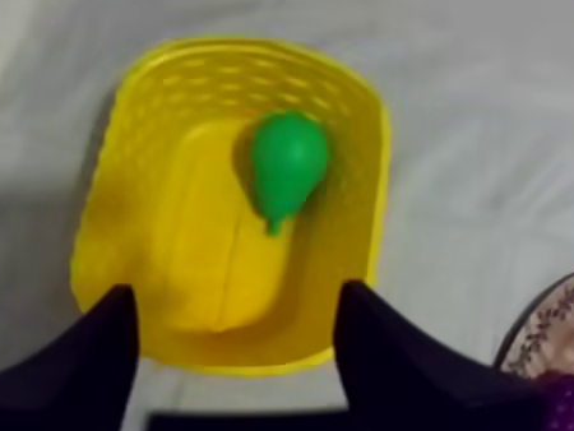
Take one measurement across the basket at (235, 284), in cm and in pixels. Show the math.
Physical span ≈ 19.2 cm
Edge pixels: (96, 171), (379, 241)
Span in the image = √((379 − 96)² + (241 − 171)²) = 292 px
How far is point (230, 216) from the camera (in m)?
0.43
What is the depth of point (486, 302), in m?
0.40
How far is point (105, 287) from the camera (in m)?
0.34
